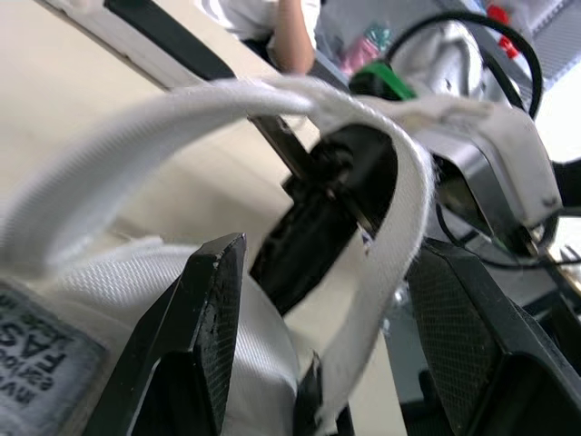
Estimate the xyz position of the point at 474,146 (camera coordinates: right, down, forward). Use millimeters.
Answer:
(60, -24, 117)

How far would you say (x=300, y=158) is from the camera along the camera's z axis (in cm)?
17.4

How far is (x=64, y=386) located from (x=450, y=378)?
76 mm

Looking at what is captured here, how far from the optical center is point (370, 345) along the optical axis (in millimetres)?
82

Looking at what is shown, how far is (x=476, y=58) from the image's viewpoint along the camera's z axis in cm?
19.6

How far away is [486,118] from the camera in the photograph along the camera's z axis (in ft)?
0.391

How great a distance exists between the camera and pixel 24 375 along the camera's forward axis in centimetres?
6.5

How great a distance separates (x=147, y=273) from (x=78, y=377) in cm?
2.6

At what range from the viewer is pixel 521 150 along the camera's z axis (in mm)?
114

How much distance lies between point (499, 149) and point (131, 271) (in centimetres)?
11.5

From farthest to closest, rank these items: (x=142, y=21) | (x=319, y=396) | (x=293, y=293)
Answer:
(x=142, y=21) → (x=293, y=293) → (x=319, y=396)

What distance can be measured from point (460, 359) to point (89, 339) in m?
0.076

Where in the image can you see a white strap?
(181, 136)

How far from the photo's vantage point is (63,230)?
0.241ft

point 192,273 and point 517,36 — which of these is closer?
point 192,273

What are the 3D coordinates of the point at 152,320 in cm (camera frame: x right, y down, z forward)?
(-2.5, 1.8, 6.4)

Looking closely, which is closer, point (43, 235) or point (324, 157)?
point (43, 235)

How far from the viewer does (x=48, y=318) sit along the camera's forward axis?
0.073 m
